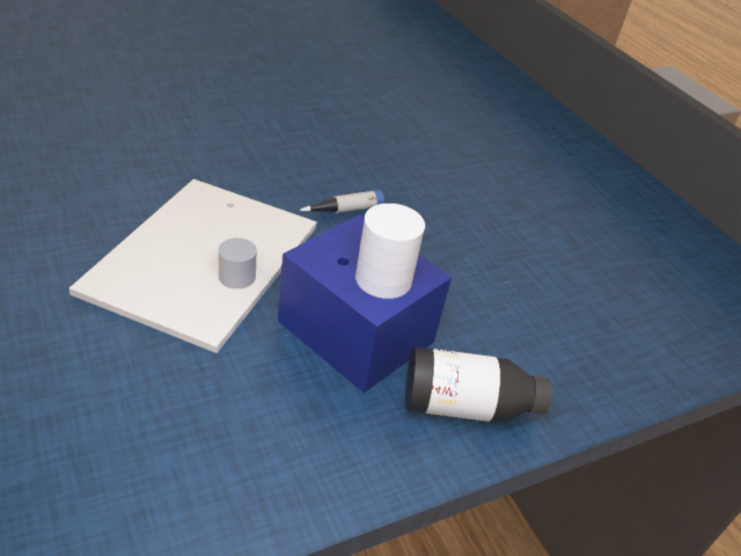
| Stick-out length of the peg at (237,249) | 1.3 in |
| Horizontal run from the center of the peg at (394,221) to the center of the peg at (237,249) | 5.6 in |
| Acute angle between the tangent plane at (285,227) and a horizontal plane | 0° |
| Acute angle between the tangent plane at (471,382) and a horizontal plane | 36° |
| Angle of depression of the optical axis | 41° |
